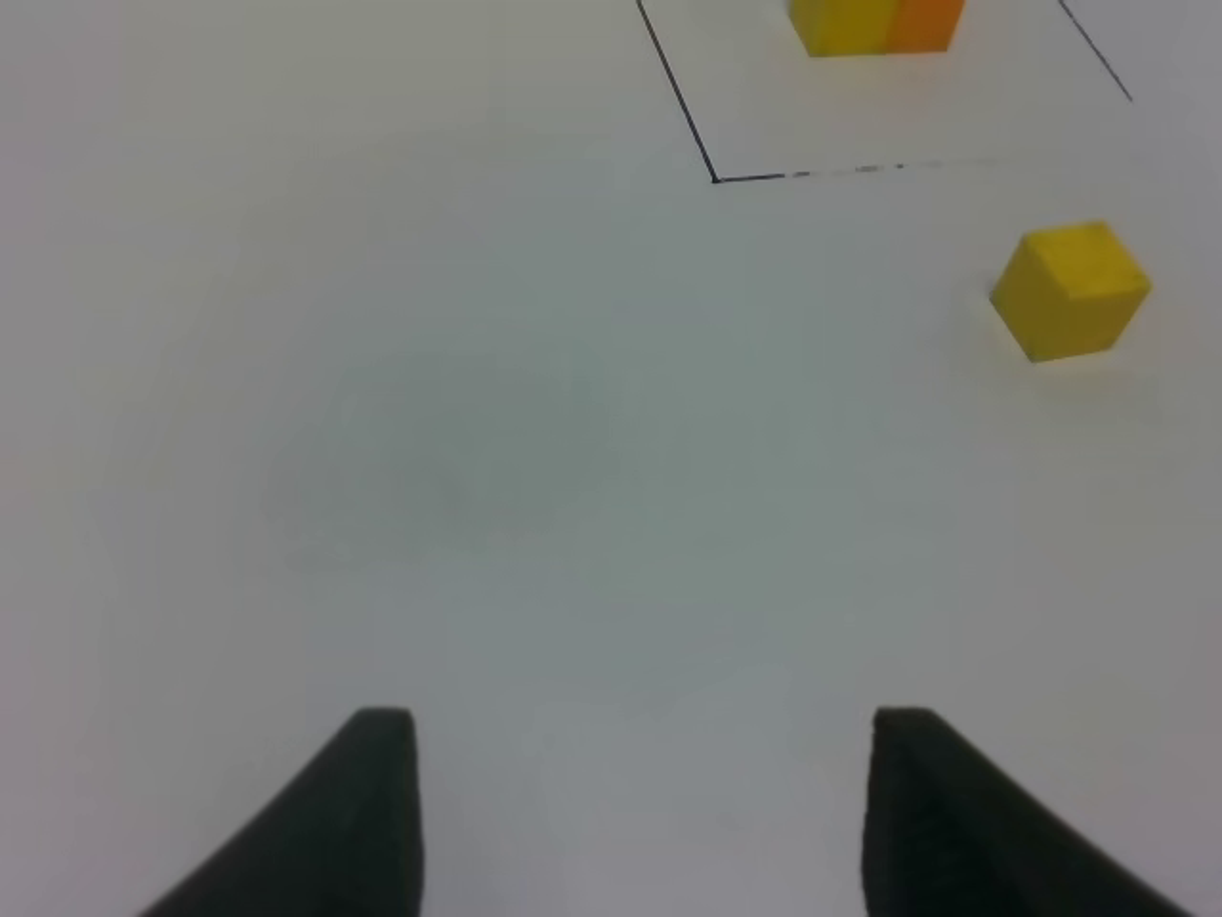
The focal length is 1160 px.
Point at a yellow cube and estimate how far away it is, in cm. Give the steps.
Position in the image: (1072, 287)
Edge pixels: (1029, 235), (1108, 346)
Size in pixels = √((1108 - 1029)² + (346 - 235)²) = 136 px
Actual size ≈ 5.6 cm
Depth = focal length × actual size / size in pixels = 1160 × 5.6 / 136 = 47.8 cm
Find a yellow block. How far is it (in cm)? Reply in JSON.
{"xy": [833, 27], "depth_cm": 59.4}
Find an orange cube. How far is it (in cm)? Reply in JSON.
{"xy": [923, 33], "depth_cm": 60.2}
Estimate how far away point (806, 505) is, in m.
0.433
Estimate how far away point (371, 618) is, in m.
0.396
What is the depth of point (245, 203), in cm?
51.6
